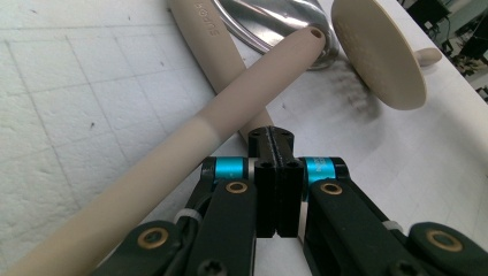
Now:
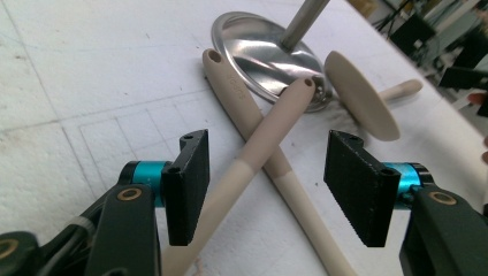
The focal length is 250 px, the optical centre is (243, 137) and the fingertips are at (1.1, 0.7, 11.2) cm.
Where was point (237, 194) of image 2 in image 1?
[191, 163]
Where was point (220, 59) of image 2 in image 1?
out of view
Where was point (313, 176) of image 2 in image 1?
[308, 148]
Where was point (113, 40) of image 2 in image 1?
out of view
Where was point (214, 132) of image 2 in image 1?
[172, 80]
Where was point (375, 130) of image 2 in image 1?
[392, 97]
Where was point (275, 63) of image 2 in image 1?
[269, 7]
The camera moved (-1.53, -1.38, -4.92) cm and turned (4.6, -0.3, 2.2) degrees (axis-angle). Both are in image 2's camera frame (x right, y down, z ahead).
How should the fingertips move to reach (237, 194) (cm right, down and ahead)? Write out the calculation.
In image 1: (191, 163)
Lens distortion: small
Corrected for the turn = (191, 163) rotated by (-4.6, 0.3, -2.2) degrees = (193, 185)
Shift in x = 193 - 237 = -44 px
Pixels from centre = 193 - 243 = -50 px
Depth = (focal length · move right - pixels from centre · move ahead) / shift = (250 · (-1.53) - (-50) · (-4.92)) / (-44) = (-382.5 - 246) / (-44) = -628.5 / (-44) = 14.3 cm
Right of the camera = (x - centre x) · depth / focal length = (237 - 243) · 14.3 / 250 = -0.3 cm
Down from the camera = (y - centre y) · depth / focal length = (194 - 137) · 14.3 / 250 = 3.3 cm
Offset = (right, down, depth) - fingertips = (-0.3, 3.3, 14.3) - (1.1, 0.7, 11.2) = (-1.4, 2.6, 3.1) cm
Is that point where the fingertips would close? no
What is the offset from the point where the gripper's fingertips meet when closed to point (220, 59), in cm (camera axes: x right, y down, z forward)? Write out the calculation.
In image 1: out of view, so can't triangulate
Depth by eye ≈ 19.8 cm
Right of the camera = (x - centre x) · depth / focal length = (220 - 243) · 19.8 / 250 = -1.8 cm
Down from the camera = (y - centre y) · depth / focal length = (59 - 137) · 19.8 / 250 = -6.2 cm
Offset = (right, down, depth) - fingertips = (-1.8, -6.2, 19.8) - (1.1, 0.7, 11.2) = (-2.9, -6.9, 8.6) cm
Is that point where the fingertips would close? no
